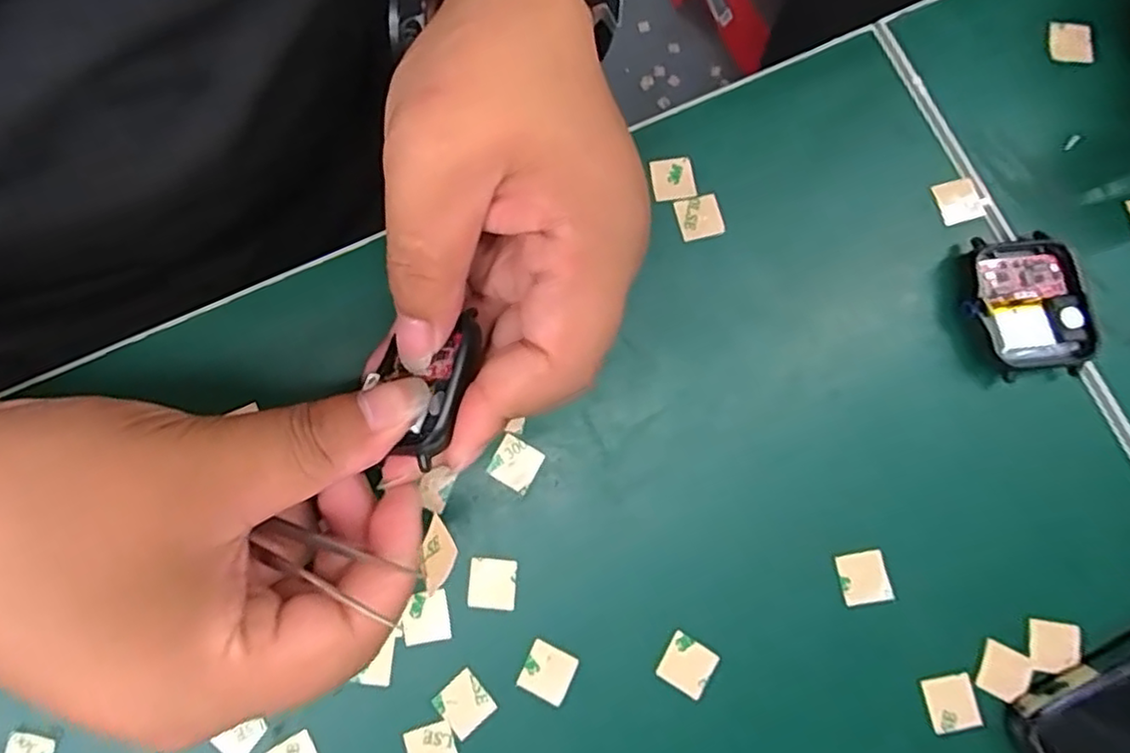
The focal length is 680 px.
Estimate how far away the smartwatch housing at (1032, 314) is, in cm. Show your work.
Endpoints: (1034, 232), (1033, 371)
Actual span ≈ 4.8 cm
Span in the image = sqrt((1034 - 1033)^2 + (371 - 232)^2) = 139 px
Depth = focal length * actual span / span in the image = 680 * 4.8 / 139 = 23.5 cm
